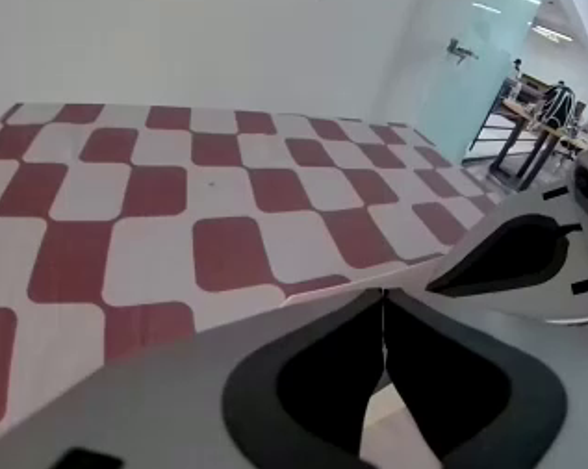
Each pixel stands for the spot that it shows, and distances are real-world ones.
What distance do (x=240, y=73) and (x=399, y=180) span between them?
0.804 meters

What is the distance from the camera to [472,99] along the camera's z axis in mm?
1393

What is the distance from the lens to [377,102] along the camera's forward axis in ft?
4.014

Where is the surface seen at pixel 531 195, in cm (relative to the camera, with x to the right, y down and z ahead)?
(14.5, -1.6, 13.4)

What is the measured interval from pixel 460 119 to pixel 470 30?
2.046ft

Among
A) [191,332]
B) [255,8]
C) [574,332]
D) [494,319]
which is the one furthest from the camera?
[255,8]

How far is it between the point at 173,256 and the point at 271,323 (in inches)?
7.61

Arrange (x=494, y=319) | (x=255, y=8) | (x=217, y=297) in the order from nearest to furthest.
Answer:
(x=494, y=319) < (x=217, y=297) < (x=255, y=8)

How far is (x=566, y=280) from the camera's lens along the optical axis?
9.7 centimetres

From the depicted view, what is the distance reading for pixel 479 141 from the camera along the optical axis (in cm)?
236.1

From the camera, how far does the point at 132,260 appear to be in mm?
245

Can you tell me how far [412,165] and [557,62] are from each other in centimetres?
492.5

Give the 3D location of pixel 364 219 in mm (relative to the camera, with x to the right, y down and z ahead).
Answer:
(85, -16, 340)

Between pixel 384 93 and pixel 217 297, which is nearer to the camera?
pixel 217 297

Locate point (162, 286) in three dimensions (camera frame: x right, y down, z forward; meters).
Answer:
(-0.106, 0.044, 0.236)

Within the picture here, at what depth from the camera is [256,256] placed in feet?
0.902

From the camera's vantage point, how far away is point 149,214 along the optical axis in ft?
0.930

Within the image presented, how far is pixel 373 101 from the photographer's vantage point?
120.8 centimetres

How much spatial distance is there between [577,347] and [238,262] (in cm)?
24.8

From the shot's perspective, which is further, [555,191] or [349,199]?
[349,199]

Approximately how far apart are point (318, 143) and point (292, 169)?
10.4 cm

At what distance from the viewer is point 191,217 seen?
29.3cm

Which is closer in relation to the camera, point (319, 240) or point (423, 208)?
point (319, 240)
